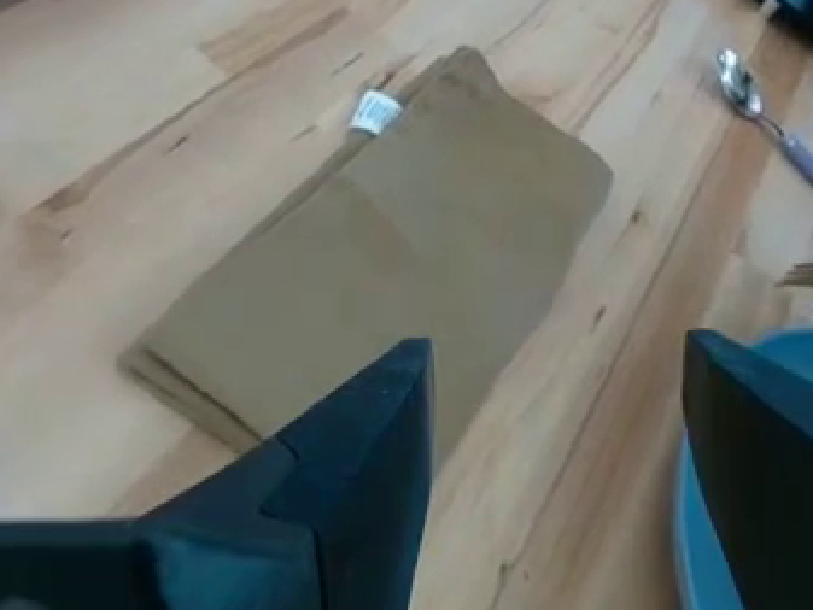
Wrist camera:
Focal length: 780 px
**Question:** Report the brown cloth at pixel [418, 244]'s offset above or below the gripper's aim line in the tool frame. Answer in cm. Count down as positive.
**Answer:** 6.7

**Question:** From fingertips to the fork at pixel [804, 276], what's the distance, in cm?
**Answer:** 39.1

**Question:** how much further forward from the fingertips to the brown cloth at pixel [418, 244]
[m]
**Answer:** 0.227

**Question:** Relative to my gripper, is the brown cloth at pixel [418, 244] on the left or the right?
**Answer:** left

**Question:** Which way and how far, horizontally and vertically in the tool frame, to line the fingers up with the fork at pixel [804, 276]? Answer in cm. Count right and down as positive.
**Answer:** (17.7, 12.4)

